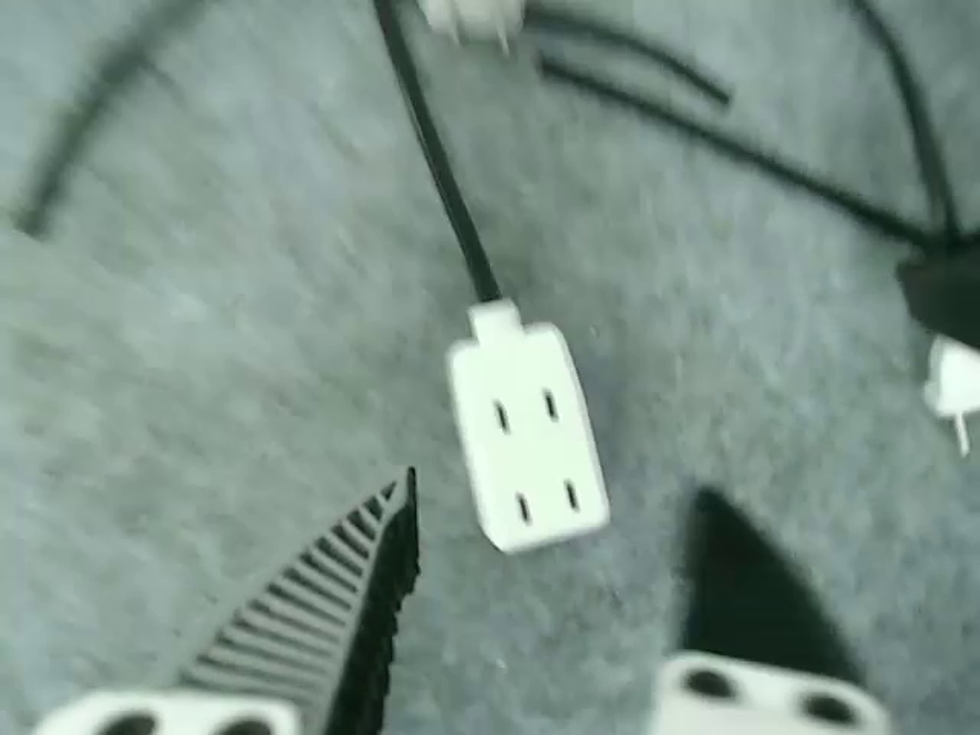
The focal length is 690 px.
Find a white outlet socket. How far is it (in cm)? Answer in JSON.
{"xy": [522, 444], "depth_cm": 14.9}
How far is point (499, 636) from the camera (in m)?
0.17
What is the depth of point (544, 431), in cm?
15.0
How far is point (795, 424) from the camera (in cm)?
17.8
